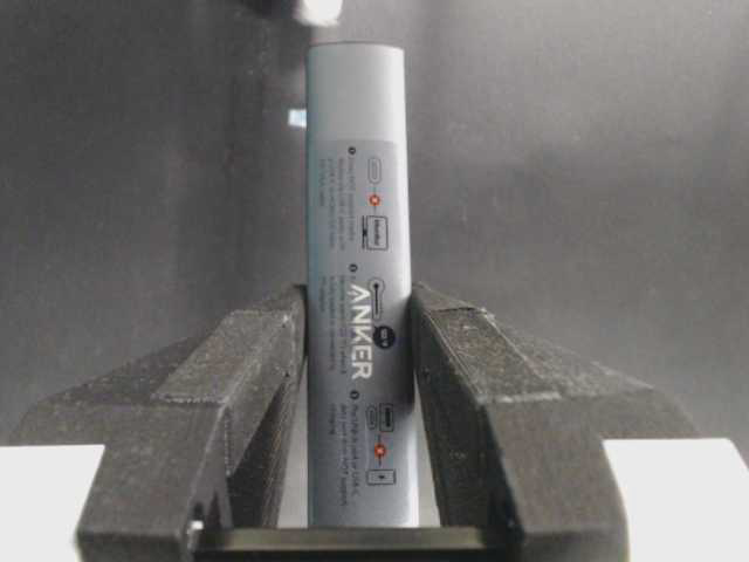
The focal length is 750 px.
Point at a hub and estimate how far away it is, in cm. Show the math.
Location: (357, 234)
Opposite edges: (308, 285), (411, 285)
Size in the image = 411 - 308 = 103 px
True size ≈ 2.2 cm
Depth = focal length * true size / size in the image = 750 * 2.2 / 103 = 16.0 cm
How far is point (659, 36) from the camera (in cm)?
26.9
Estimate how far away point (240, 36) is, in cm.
25.0
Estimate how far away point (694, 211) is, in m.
0.261
